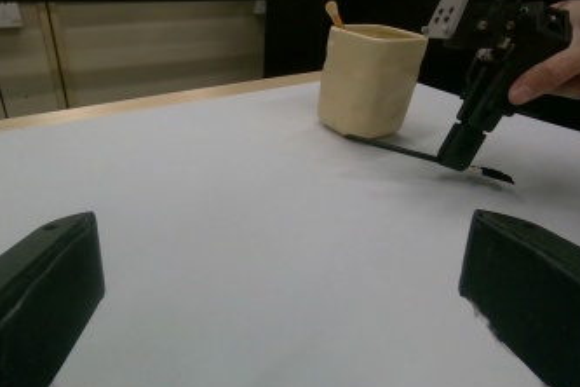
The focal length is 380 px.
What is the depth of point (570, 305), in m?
0.069
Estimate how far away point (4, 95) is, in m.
1.286
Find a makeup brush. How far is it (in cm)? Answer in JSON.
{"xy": [337, 18], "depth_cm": 40.0}
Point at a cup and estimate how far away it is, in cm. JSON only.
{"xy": [375, 53], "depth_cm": 36.7}
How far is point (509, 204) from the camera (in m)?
0.334
